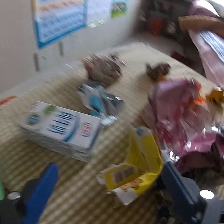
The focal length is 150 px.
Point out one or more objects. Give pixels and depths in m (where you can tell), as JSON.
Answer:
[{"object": "yellow torn packet", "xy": [136, 166], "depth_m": 0.182}, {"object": "pink foil bag", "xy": [184, 126]}]

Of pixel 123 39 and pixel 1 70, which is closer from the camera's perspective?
pixel 1 70

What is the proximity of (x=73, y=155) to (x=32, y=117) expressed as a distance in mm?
79

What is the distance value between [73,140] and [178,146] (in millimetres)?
126

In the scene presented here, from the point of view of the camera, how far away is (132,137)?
203 millimetres

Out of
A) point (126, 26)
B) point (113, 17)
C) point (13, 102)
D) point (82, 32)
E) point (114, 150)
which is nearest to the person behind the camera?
point (114, 150)

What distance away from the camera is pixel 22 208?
58 millimetres

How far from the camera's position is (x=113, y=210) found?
15.9cm

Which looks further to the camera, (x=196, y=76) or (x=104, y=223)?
(x=196, y=76)

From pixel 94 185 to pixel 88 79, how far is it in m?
0.226

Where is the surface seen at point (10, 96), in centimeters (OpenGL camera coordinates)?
(-21.5, 3.6, -27.8)

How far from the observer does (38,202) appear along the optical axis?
6.8 centimetres

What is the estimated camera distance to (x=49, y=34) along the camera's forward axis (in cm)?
59.0

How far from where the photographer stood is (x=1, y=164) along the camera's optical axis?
0.175 metres

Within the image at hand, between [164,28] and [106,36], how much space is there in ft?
4.744

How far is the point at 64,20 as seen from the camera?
25.08 inches

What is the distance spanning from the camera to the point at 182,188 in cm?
7.2

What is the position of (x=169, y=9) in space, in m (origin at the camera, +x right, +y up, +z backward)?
(0.903, 1.638, -1.918)
